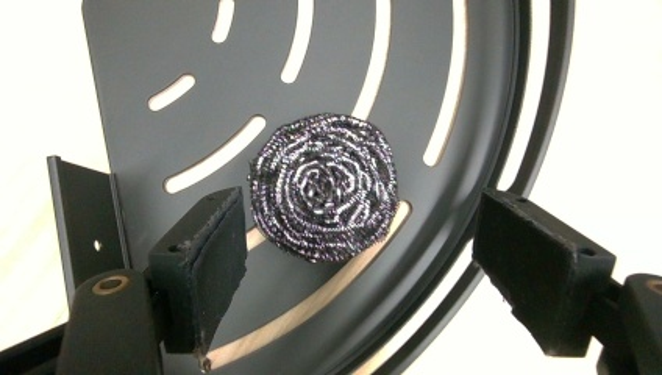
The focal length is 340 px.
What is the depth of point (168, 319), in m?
0.068
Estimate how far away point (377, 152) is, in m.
0.124
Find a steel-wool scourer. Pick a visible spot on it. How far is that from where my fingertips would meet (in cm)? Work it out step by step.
Where the fingertips would meet: pixel (360, 210), depth ≈ 11.4 cm
Steel-wool scourer: pixel (325, 186), depth ≈ 12.0 cm
Ahead = object depth - fingertip depth = 12.0 - 11.4 = 0.6 cm
Right of the fingertips ≈ -1.2 cm
Down from the fingertips ≈ -0.8 cm
Total distance = sqrt(ahead^2 + right^2 + down^2) = sqrt(0.6^2 + (-1.2)^2 + (-0.8)^2) = 1.6 cm
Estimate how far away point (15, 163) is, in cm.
15.7
